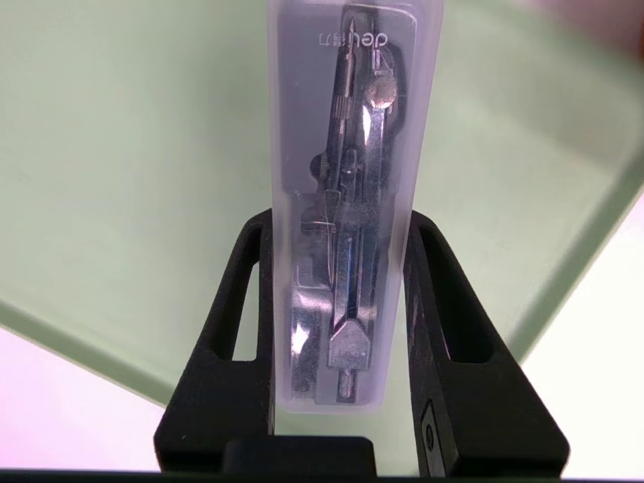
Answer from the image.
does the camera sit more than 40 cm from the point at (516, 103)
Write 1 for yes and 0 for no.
0

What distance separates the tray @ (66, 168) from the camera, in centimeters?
Approximately 23.0 cm

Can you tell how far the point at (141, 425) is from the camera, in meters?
Approximately 0.266 m

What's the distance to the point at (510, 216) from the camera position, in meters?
Approximately 0.229 m

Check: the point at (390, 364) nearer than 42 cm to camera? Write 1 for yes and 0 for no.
1

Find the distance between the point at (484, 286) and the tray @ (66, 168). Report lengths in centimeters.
Approximately 23.6 cm

